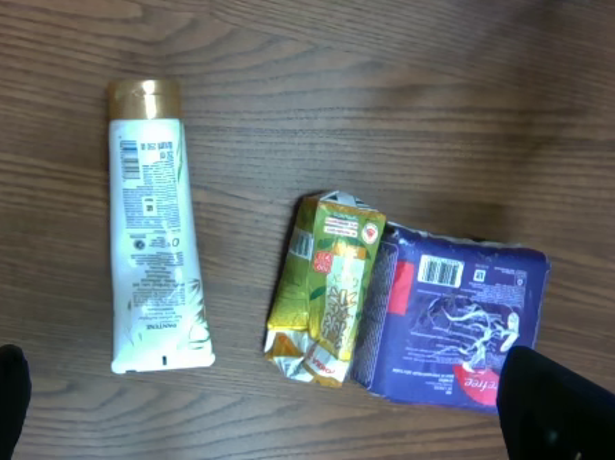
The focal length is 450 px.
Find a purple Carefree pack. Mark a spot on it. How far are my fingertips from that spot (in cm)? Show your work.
Where the fingertips would meet: at (250, 372), depth ≈ 9.5 cm
Purple Carefree pack: at (457, 288), depth ≈ 31.6 cm
Ahead = object depth − fingertip depth = 31.6 − 9.5 = 22.1 cm
Right of the fingertips ≈ 14.4 cm
Down from the fingertips ≈ 1.9 cm
Straight-line distance = √(ahead² + right² + down²) = √(22.1² + 14.4² + 1.9²) = 26.4 cm
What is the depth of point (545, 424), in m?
0.076
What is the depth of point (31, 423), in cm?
33.7
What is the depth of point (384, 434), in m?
0.381
